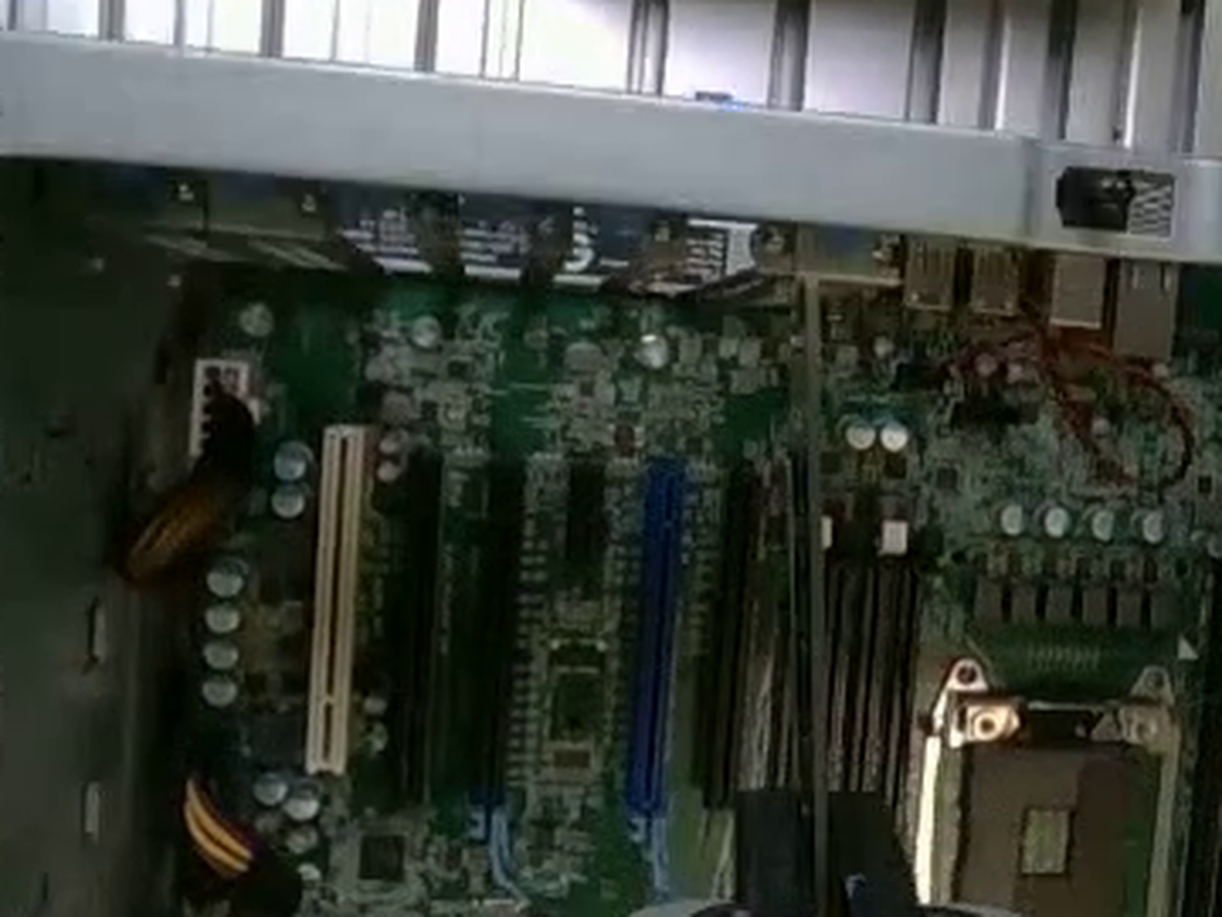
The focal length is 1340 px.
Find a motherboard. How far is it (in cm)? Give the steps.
Pixel: (493, 609)
Opposite edges: (185, 638), (1206, 595)
Size in the image = sqrt((1206 - 185)^2 + (638 - 595)^2) = 1022 px
Real size ≈ 27.8 cm
Distance = focal length * real size / size in the image = 1340 * 27.8 / 1022 = 36.5 cm
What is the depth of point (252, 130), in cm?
18.8
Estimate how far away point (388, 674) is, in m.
0.345
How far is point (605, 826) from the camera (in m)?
0.359
